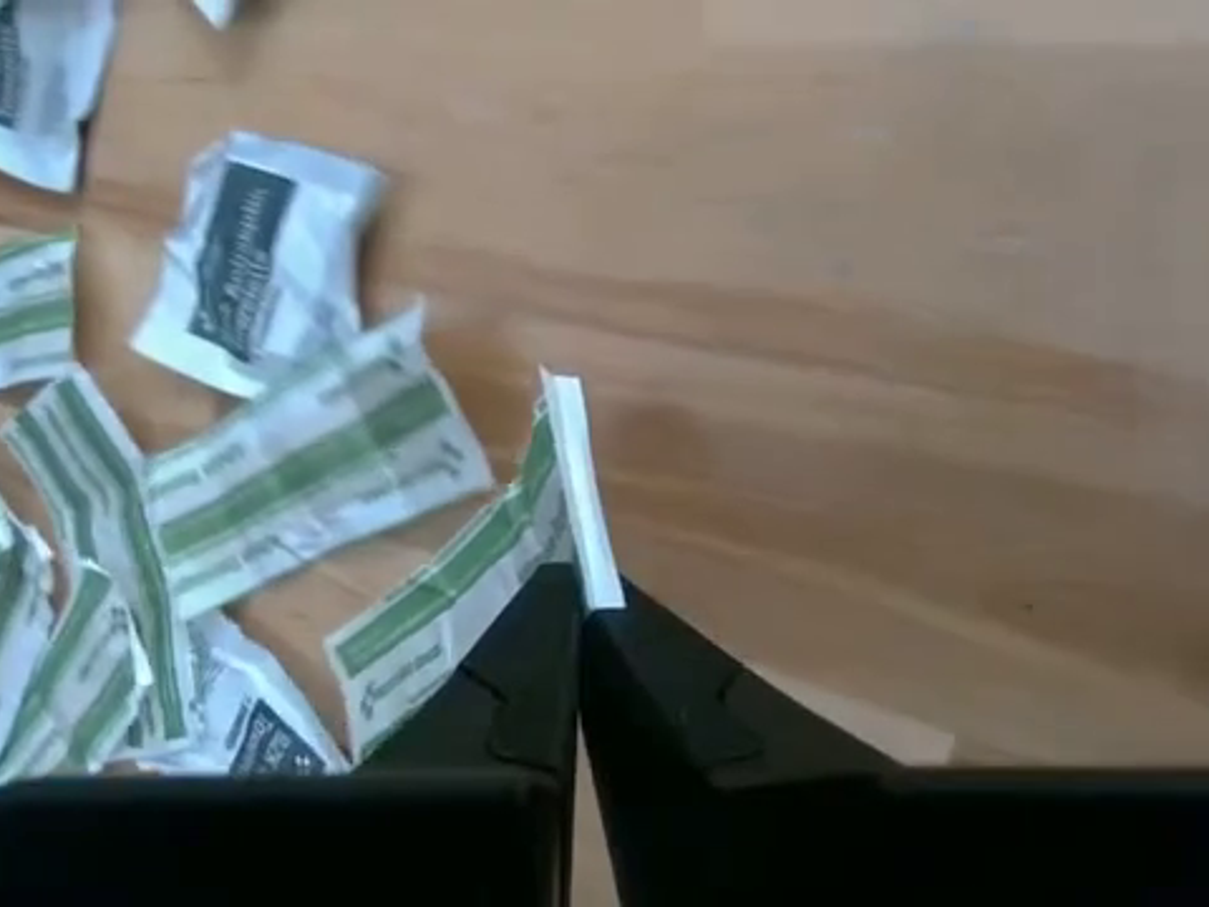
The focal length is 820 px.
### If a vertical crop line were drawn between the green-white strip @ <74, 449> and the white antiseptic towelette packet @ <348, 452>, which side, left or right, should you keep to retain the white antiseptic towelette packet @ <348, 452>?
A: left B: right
B

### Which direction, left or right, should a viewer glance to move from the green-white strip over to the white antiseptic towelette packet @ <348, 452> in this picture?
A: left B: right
B

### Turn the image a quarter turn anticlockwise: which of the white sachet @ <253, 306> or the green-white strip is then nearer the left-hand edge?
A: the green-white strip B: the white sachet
B

